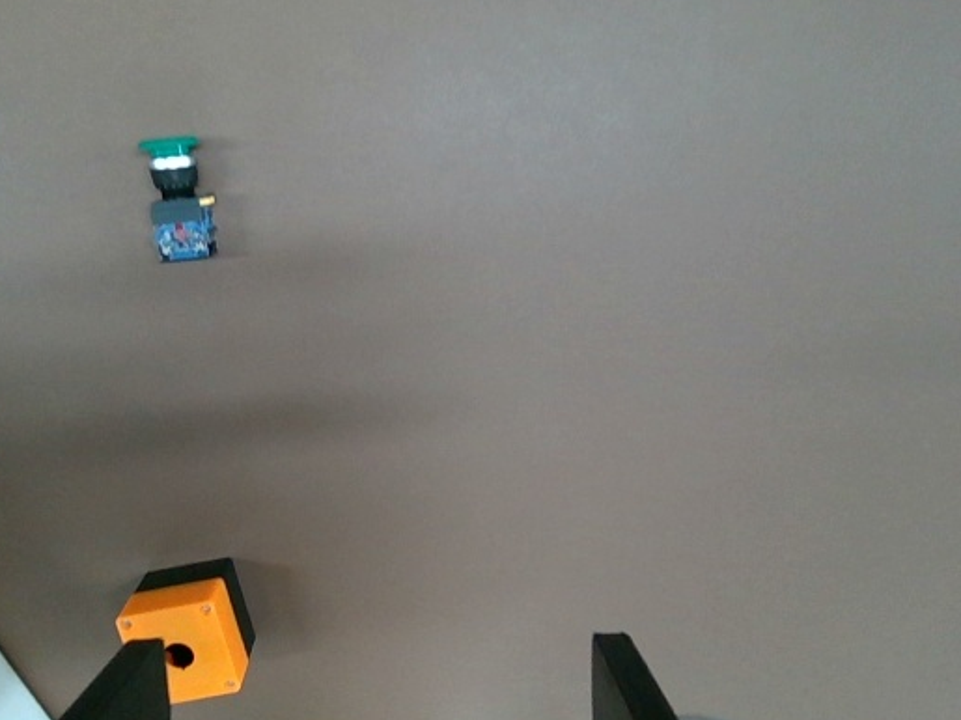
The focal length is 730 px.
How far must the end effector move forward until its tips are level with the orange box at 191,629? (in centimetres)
33.5 cm.
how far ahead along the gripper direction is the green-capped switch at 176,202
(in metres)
0.323 m.
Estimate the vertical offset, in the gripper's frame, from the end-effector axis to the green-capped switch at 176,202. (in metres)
0.142 m up.
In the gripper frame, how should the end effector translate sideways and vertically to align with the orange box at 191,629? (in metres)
0.155 m to the left, 0.154 m down.
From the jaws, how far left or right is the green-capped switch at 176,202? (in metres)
0.149 m to the left.
